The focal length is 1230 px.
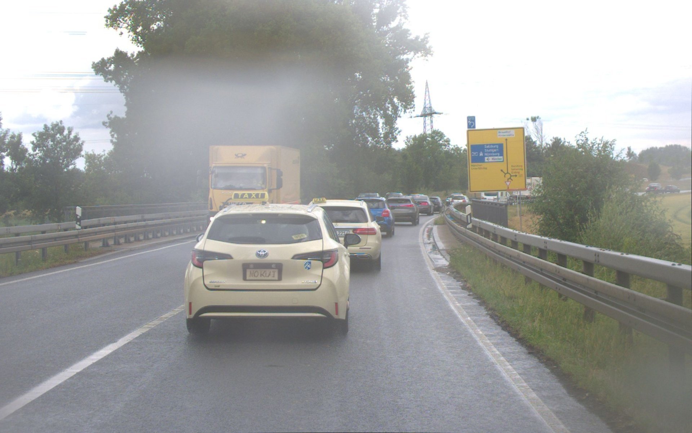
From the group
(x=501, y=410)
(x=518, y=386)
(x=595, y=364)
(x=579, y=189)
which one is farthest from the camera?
(x=579, y=189)

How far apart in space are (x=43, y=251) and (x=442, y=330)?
16182 millimetres

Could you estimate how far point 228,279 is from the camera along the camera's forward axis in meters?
12.5

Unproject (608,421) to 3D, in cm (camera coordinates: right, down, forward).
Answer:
(181, 142, 843)

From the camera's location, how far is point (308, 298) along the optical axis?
12.4 meters

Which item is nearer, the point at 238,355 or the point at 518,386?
the point at 518,386

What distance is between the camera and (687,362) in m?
9.95

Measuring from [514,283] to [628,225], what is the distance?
17.9ft

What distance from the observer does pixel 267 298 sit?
12.4m

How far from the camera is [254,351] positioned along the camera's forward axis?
12115mm

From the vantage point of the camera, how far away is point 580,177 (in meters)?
27.2

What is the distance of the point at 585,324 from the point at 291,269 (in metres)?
3.37

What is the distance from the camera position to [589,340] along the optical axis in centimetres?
1219

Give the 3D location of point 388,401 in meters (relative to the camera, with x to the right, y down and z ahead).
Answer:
(0.33, 1.39, 9.17)

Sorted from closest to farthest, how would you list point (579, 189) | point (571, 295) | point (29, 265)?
1. point (571, 295)
2. point (29, 265)
3. point (579, 189)

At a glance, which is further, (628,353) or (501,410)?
(628,353)

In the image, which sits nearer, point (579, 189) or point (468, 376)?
point (468, 376)

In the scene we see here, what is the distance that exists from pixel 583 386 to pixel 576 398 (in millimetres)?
448

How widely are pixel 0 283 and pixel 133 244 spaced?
575 inches

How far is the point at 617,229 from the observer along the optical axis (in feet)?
80.0

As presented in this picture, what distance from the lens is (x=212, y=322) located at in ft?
41.3

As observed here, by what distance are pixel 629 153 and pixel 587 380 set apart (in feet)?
61.2

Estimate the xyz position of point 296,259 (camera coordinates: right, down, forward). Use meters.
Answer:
(-0.48, 0.47, 12.44)
